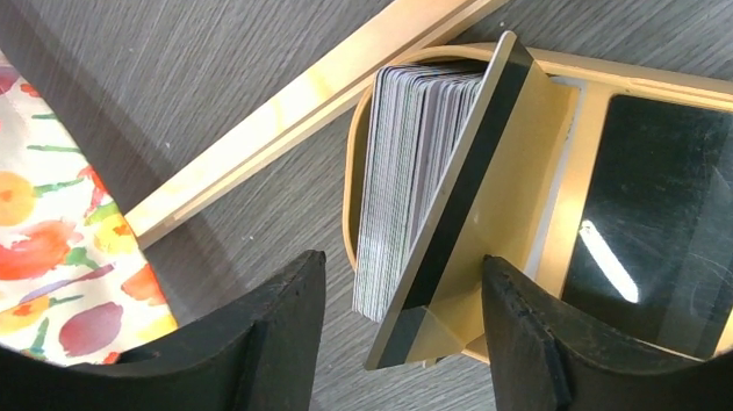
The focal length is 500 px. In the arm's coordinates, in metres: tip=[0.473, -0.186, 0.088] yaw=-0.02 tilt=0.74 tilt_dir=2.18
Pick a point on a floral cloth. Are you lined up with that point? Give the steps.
Floral cloth: at (38, 282)
Spot straight below the gripper: (412, 253)
Error right in the picture ≈ -0.176 m
Error up in the picture ≈ -0.041 m
Picture right, in the arm's axes = (cos(yaw), sin(yaw)) = (cos(-0.02), sin(-0.02)) = (1.000, -0.020)
Picture up, in the arm's axes = (-sin(yaw), cos(yaw)) = (0.020, 1.000)
Move = error right × picture right + error up × picture up = -0.176 × (1.000, -0.020) + (-0.041) × (0.020, 1.000) = (-0.177, -0.037) m
Target = tip + move = (0.473, -0.186) + (-0.177, -0.037) = (0.296, -0.223) m
Length of the move = √((-0.177)² + (-0.037)²) = 0.181 m
Lined up (within 0.02 m)? 0.181 ≥ 0.02, so no
